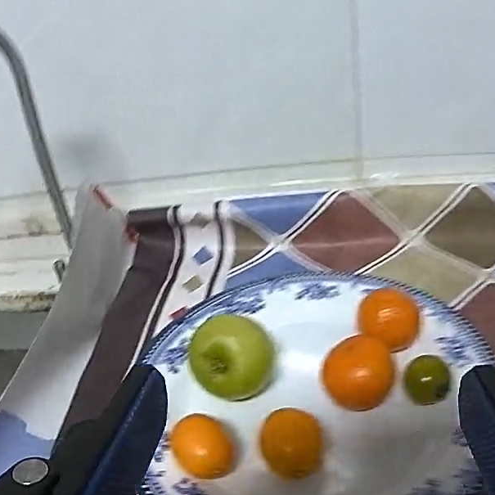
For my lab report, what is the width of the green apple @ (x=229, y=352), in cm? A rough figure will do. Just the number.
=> 5
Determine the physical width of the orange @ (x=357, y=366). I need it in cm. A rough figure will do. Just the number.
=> 4
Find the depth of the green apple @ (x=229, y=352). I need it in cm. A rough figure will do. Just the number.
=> 26
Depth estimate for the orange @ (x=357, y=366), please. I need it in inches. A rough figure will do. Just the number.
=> 10
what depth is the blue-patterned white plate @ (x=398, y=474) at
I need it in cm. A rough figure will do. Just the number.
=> 23
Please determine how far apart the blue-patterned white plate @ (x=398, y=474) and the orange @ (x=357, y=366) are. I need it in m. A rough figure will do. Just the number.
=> 0.06
